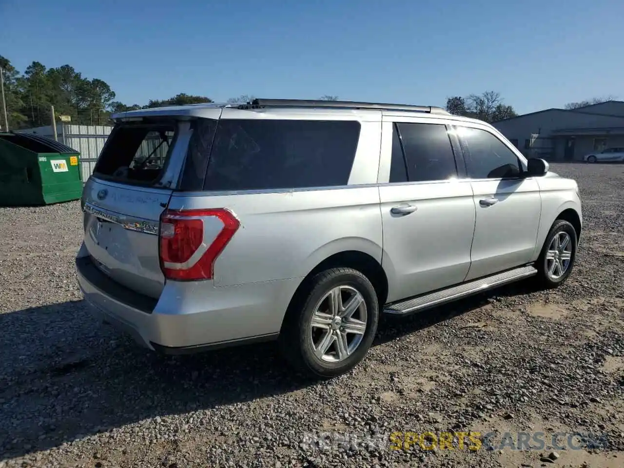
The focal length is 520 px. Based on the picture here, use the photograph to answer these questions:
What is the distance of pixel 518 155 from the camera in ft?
17.5

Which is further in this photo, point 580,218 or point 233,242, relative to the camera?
point 580,218

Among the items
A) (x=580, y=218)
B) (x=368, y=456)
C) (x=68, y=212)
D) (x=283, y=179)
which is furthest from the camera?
(x=68, y=212)

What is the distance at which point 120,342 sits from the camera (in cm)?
442

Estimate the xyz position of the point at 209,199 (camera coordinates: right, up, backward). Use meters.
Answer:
(-0.61, 0.20, -3.11)

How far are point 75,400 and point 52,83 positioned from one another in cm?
7009

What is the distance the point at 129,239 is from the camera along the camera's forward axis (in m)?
3.34

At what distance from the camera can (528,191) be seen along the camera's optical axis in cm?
529

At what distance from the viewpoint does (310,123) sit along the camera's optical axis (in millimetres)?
3729

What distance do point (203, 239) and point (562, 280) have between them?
469 centimetres

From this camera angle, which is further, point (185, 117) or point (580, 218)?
point (580, 218)

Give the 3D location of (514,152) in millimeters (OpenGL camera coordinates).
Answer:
(2055, 824, -5297)

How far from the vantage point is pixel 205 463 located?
9.43 ft

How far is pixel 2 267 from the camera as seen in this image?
6.83 meters

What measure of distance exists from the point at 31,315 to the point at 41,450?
2.40 meters

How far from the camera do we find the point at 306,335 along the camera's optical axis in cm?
355

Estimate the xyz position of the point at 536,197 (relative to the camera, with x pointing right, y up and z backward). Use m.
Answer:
(2.31, 0.37, -5.38)

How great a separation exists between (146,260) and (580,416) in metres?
2.93

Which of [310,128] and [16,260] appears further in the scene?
[16,260]

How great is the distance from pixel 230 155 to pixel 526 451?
2.49 m

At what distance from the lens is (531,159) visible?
541cm

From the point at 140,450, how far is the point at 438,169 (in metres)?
3.12

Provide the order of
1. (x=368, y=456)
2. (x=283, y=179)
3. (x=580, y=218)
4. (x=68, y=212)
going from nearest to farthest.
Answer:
(x=368, y=456), (x=283, y=179), (x=580, y=218), (x=68, y=212)
